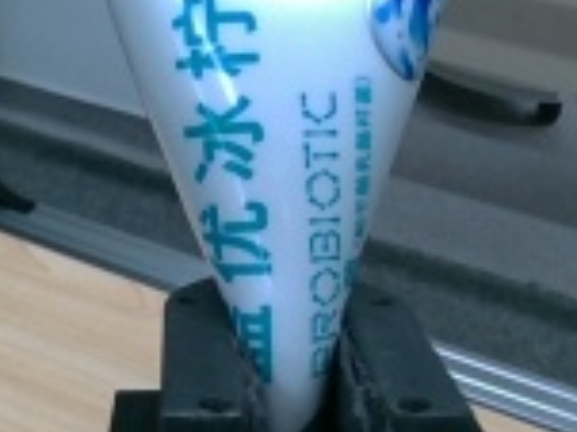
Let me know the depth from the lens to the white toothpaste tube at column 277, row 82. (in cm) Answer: Roughly 7.8 centimeters.
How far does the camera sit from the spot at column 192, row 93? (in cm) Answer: It's about 7.8 centimeters away.
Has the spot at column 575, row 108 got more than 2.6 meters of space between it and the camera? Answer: no
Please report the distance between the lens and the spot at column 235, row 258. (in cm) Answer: Estimated at 8.4 centimeters.
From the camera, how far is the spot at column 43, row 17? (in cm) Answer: The spot at column 43, row 17 sits about 155.3 centimeters away.
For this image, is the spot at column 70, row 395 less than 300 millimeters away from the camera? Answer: no
